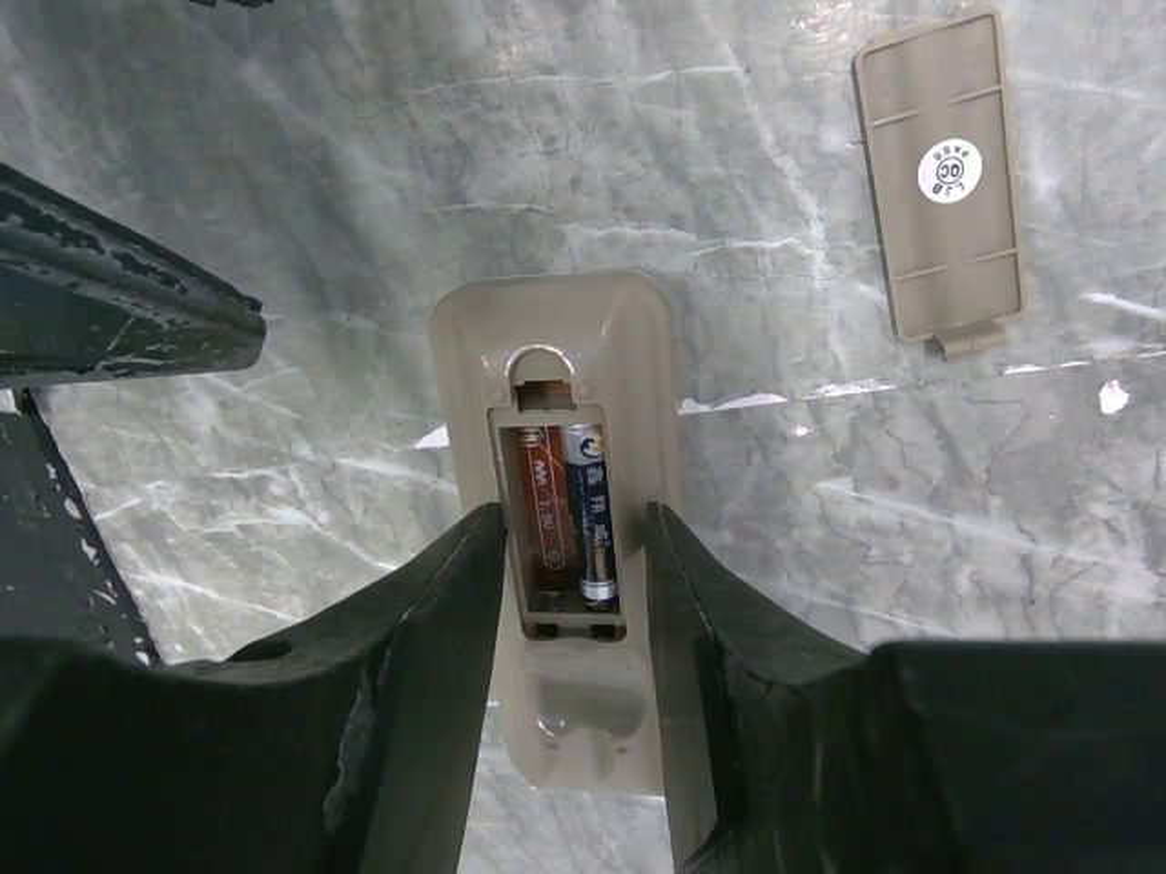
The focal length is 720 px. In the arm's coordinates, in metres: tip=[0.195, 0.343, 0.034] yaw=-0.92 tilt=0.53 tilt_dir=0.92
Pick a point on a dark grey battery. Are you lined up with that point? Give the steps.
Dark grey battery: pixel (585, 454)
Spot straight below the gripper: (572, 518)
Offset right in the picture: about 0.004 m
Offset up in the picture: about 0.015 m
Picture right, in the arm's axes = (cos(yaw), sin(yaw)) = (cos(-0.92), sin(-0.92)) = (0.606, -0.796)
Picture up, in the arm's axes = (-sin(yaw), cos(yaw)) = (0.796, 0.606)
Move = offset right * picture right + offset up * picture up = 0.004 * (0.606, -0.796) + 0.015 * (0.796, 0.606) = (0.014, 0.006) m
Target = tip + move = (0.195, 0.343) + (0.014, 0.006) = (0.209, 0.349) m
Length of the move = sqrt(0.014^2 + 0.006^2) = 0.015 m
Lined up (within 0.02 m)? 0.015 < 0.02, so yes
